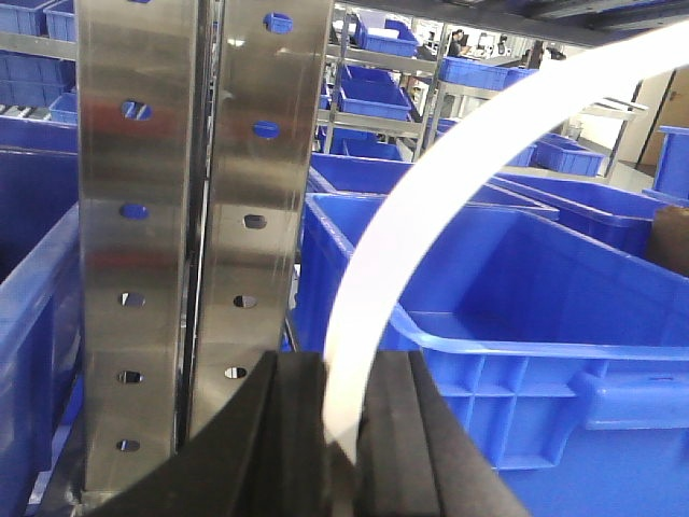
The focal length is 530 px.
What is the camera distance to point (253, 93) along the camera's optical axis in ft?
0.799

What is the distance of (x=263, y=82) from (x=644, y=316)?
17.66 inches

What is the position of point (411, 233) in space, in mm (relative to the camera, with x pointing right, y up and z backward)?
(14, 0, -95)

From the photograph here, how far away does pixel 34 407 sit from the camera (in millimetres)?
289

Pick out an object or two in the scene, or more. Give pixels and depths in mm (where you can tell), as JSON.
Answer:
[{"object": "blue bin", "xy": [506, 340]}, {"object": "white PVC pipe", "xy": [368, 280], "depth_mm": 99}]

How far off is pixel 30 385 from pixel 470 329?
0.560 metres

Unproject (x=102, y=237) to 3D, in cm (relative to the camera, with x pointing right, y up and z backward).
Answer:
(-10.7, -0.1, -25.0)

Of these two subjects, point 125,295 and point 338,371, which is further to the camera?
point 125,295

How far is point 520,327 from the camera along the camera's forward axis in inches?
27.55

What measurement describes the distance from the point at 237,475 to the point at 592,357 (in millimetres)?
265

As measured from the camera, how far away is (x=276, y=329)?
296 millimetres

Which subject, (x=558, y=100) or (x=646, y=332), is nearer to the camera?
(x=558, y=100)

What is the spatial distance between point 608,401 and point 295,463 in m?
0.267

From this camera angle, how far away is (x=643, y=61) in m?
0.093

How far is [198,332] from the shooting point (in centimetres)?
28.6

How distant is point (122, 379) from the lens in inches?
11.24

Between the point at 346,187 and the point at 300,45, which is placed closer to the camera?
the point at 300,45

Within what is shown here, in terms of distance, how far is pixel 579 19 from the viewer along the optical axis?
1.017 m
